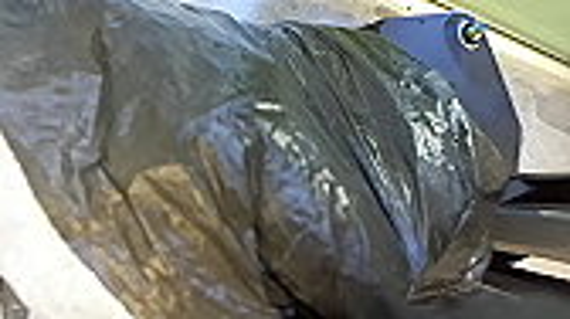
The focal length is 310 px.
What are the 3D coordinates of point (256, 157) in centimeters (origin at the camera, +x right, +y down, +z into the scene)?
(-1.1, -0.1, 12.3)

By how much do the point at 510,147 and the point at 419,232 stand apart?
0.541 m

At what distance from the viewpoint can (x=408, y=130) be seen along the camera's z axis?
0.477 feet

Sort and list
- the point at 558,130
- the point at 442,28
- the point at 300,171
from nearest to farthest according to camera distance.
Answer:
the point at 300,171 < the point at 442,28 < the point at 558,130

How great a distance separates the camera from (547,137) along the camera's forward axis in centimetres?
97.2

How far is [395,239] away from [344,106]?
6.3 cm

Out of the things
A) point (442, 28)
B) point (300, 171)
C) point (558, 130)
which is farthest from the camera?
point (558, 130)

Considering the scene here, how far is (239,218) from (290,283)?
0.035 meters

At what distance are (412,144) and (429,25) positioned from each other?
0.485 m

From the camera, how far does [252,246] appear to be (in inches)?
5.00

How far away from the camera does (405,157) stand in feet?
0.456

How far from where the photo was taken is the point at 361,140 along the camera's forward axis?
5.39 inches

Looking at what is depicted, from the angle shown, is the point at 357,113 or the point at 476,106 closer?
the point at 357,113

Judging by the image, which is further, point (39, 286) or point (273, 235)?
point (39, 286)

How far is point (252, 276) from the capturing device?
0.127 m

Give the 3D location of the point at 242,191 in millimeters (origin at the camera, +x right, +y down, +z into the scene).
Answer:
(-17, 13, 123)

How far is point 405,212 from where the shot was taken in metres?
0.130

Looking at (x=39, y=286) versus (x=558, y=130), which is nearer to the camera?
(x=39, y=286)

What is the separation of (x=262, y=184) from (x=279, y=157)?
1.3cm

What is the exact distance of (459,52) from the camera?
0.537 m

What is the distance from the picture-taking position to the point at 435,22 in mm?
534

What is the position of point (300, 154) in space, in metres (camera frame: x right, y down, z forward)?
(0.006, -0.002, 0.123)
